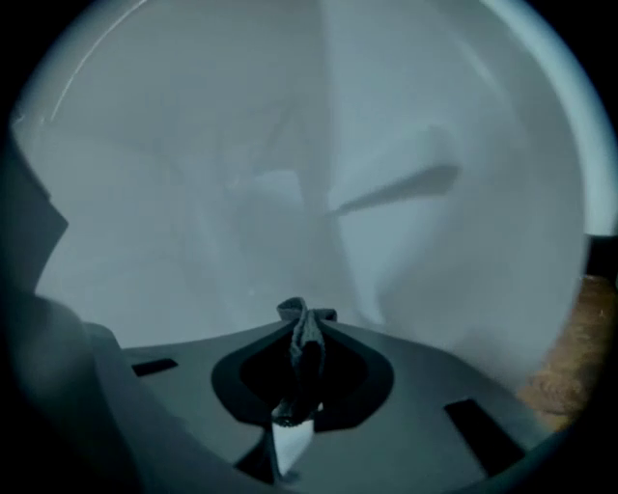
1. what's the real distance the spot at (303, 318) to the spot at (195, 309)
16.3 centimeters or so.
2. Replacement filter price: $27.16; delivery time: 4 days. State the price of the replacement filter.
The replacement filter costs $27.16.
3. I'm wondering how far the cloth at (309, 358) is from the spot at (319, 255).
Looks like 9.9 centimeters.
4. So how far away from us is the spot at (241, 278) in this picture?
16.2 centimeters.
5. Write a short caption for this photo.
Gripper close to a smooth, pale surface
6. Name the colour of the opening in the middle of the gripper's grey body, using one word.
Black
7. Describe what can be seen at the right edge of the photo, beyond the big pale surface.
A patch of brown, wood-like surface is visible at the lower right, below a dark strip.
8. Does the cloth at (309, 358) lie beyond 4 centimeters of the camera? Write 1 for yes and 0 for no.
1
